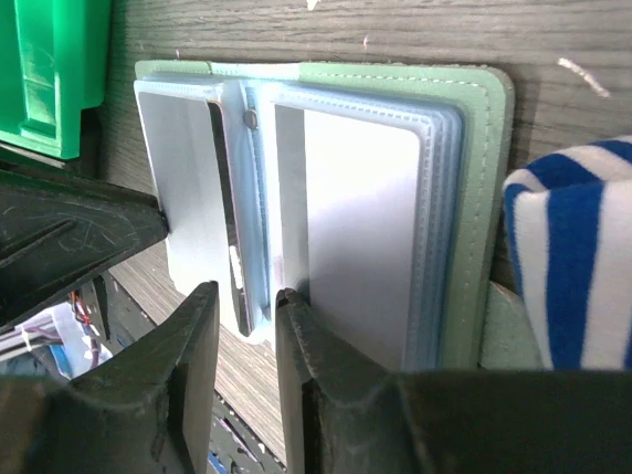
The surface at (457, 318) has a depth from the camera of 0.110 m.
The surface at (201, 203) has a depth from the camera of 0.166 m.
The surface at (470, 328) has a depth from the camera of 0.109 m.
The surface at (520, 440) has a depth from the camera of 0.033 m.
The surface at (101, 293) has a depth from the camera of 0.390 m.
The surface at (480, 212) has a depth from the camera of 0.100 m.
